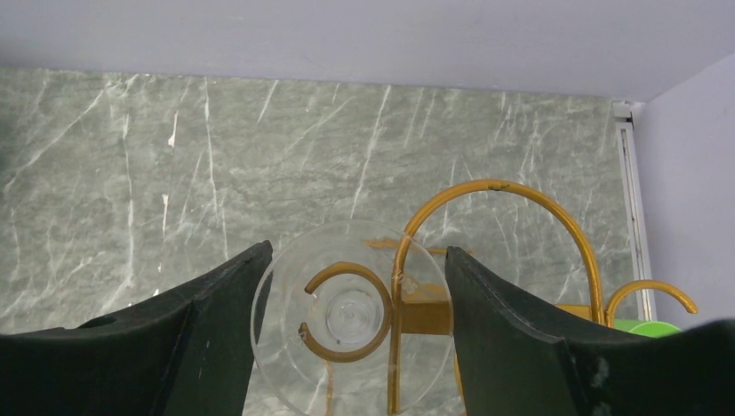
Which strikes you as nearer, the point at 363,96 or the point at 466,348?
the point at 466,348

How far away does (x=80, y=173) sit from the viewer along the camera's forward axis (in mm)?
466

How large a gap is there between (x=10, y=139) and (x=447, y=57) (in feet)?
1.769

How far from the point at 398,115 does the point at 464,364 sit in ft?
1.416

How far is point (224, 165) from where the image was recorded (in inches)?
18.99

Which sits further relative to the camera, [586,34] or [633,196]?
[633,196]

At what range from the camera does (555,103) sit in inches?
21.23

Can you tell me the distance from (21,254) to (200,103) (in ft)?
0.876

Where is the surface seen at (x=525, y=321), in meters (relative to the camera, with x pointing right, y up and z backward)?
(0.032, -0.023, -0.077)

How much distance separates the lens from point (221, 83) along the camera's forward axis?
1.648ft

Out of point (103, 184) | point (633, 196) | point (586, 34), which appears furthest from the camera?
point (633, 196)

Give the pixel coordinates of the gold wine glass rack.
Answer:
(505, 183)

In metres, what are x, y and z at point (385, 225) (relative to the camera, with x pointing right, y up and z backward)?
(0.022, -0.022, -0.486)

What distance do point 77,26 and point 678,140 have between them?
2.448ft

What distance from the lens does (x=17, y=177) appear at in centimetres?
45.9

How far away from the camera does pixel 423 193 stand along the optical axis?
0.498 m

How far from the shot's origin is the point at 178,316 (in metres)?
0.080

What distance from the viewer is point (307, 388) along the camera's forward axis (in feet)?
1.455

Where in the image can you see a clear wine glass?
(351, 315)
